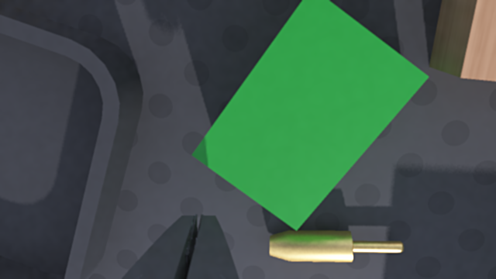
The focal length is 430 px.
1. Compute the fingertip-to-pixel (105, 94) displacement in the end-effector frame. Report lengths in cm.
3.0 cm to the left / 4.0 cm up / 1.9 cm forward.
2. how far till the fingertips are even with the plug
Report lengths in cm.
2.2 cm.
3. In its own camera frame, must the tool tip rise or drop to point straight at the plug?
Down.
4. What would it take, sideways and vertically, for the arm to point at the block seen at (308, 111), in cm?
3.1 cm to the right / 3.8 cm up.
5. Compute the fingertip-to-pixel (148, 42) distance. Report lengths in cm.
7.1 cm.
